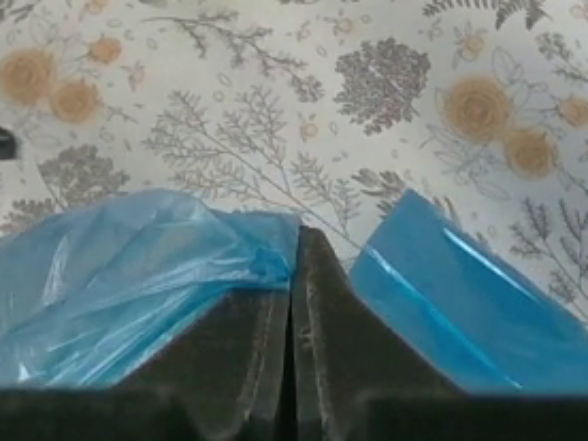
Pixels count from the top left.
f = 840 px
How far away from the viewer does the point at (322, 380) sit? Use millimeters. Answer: 84 millimeters
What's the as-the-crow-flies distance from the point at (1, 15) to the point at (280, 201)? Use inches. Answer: 9.2 inches
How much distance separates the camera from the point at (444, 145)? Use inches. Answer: 19.5 inches
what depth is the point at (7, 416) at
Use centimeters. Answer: 3.5 centimeters
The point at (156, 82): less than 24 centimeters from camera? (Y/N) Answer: N
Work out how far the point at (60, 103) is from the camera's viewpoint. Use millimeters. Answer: 532 millimeters
